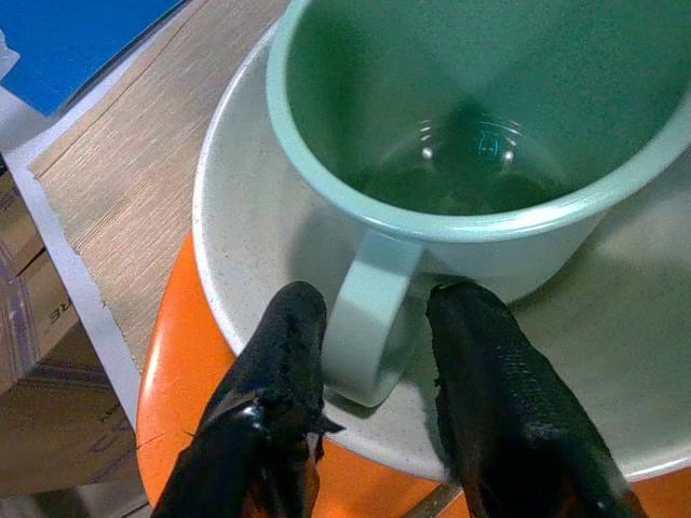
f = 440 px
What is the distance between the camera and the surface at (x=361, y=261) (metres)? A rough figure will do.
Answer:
0.08
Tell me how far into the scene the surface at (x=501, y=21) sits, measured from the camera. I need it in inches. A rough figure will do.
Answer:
4
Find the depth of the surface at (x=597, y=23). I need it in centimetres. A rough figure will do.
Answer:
10
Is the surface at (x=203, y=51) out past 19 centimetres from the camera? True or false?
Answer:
true
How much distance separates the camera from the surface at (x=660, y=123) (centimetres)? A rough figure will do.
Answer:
9
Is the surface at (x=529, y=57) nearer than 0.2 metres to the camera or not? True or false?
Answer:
true
